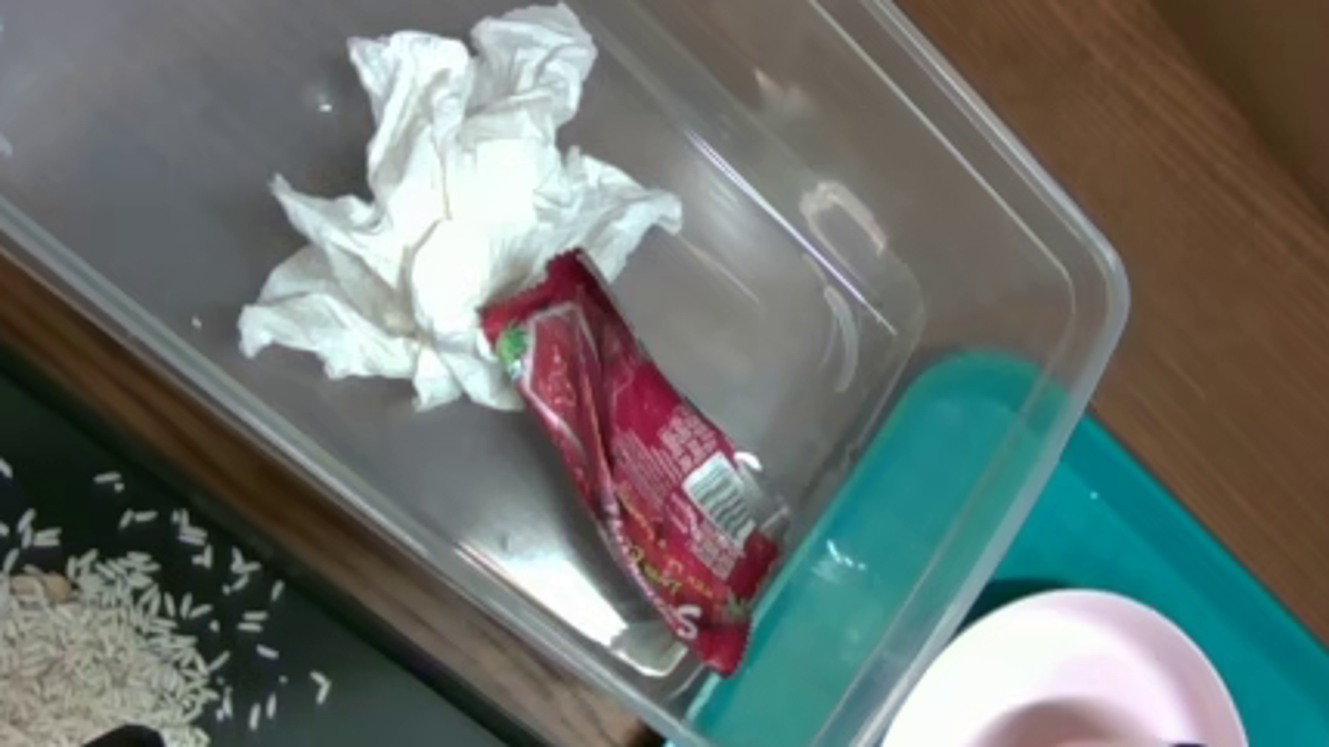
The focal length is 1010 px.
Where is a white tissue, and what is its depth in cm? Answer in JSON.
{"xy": [484, 203], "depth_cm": 27.5}
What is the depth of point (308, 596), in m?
0.302
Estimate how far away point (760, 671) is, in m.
0.341
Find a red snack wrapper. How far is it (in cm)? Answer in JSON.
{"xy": [649, 460], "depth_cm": 31.0}
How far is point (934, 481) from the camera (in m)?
0.373
